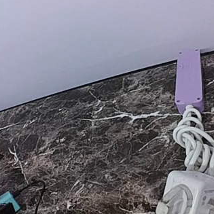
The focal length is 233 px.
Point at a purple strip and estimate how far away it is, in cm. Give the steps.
Position in the image: (189, 79)
Edges: (175, 82), (202, 81)
Size in pixels = sqrt((202 - 175)**2 + (82 - 81)**2) = 27 px
Actual size ~ 5.1 cm
Depth = focal length * actual size / size in pixels = 233 * 5.1 / 27 = 44.0 cm
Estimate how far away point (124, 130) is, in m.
0.451
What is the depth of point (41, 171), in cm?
46.4
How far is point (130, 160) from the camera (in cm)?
39.6
